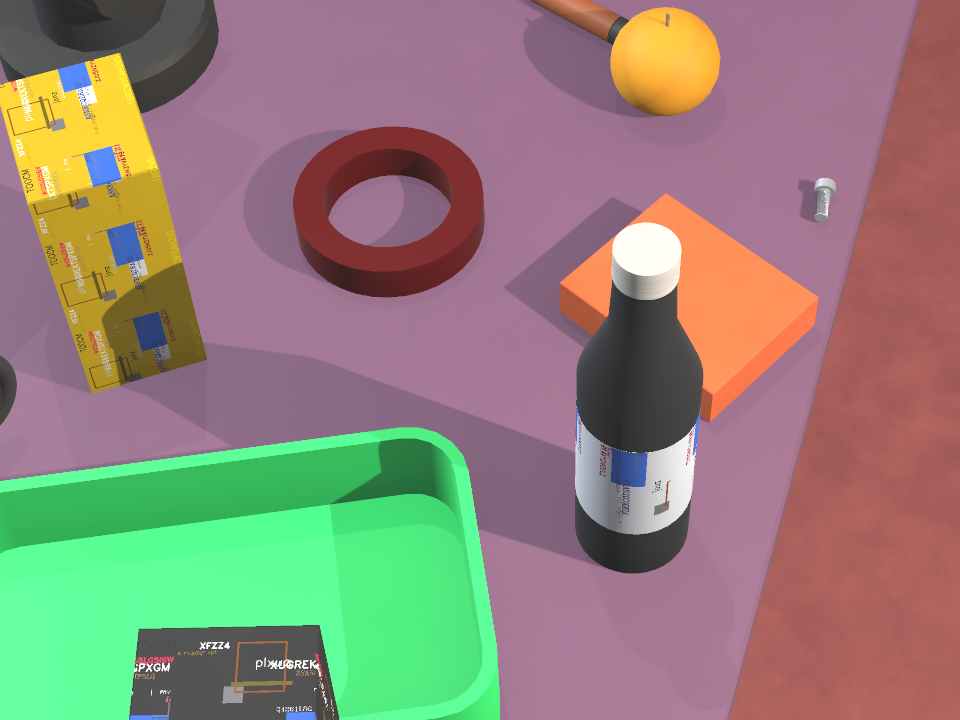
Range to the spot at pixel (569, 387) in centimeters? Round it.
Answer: 109
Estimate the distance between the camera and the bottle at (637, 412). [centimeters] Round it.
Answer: 90
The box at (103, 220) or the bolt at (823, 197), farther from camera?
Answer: bolt
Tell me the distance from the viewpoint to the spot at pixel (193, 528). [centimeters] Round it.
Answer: 104
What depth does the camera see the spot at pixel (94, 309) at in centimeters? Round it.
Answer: 104
